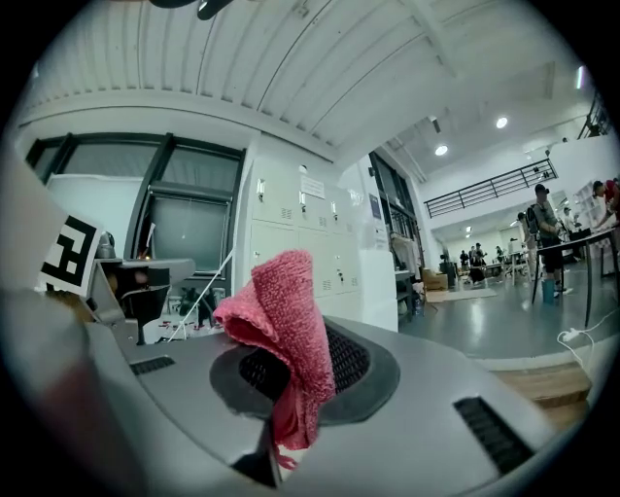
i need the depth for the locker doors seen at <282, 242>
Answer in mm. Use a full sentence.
The locker doors seen at <282, 242> appears at a camera distance of 831mm.
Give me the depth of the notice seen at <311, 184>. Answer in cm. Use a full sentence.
The camera sees the notice seen at <311, 184> at a depth of 104.5cm.
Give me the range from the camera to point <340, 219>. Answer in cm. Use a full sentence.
From the viewpoint of this photo, point <340, 219> is 115.0cm away.
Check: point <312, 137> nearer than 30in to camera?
nope
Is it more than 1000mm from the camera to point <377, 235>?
yep
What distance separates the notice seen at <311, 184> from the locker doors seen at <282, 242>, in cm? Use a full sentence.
The estimated distance from the locker doors seen at <282, 242> to the notice seen at <311, 184> is 52.4cm.
